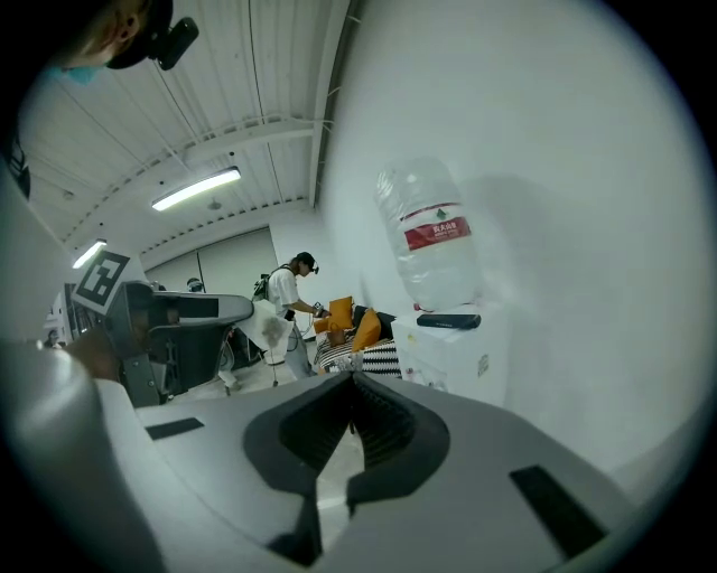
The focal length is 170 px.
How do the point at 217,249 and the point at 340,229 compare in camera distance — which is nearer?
the point at 340,229

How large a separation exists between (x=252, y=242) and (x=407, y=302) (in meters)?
3.27

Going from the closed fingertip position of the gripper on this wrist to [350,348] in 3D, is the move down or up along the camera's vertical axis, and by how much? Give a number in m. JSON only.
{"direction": "down", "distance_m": 0.508}

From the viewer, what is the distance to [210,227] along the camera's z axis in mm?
2650

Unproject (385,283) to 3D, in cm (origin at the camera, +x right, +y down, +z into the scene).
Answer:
(22.7, -5.1, 132.0)

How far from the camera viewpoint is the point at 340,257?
2581mm

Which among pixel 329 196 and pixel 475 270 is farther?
pixel 329 196

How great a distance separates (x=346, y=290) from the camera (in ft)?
8.97

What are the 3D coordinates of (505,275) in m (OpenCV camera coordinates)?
(0.473, -0.046, 0.437)

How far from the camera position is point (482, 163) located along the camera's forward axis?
0.39 meters

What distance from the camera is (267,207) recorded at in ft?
9.64

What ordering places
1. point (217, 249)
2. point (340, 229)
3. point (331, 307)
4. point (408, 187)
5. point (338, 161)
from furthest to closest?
point (217, 249) > point (331, 307) > point (340, 229) > point (338, 161) > point (408, 187)

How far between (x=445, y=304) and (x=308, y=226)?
125.59 inches

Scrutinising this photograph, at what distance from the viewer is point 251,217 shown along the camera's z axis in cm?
287.3

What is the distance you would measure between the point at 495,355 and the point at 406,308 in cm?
72.8

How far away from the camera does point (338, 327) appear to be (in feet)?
7.46

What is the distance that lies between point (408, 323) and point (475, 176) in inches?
21.31

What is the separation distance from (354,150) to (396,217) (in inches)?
45.11

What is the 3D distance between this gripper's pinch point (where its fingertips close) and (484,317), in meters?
0.43

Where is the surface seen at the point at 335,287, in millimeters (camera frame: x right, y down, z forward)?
(-411, -59, 3189)

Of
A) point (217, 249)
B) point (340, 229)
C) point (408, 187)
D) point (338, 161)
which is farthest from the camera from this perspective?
point (217, 249)

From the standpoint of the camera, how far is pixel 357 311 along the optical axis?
84.09 inches

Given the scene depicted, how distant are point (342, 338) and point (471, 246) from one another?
1.52 meters

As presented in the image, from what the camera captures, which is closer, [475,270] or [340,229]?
[475,270]

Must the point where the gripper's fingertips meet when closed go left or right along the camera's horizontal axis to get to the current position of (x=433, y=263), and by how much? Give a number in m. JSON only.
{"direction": "right", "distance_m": 0.209}

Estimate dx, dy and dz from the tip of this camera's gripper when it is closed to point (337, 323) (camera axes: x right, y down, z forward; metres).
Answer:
(-0.261, 0.415, 2.195)

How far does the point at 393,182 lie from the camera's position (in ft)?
1.42
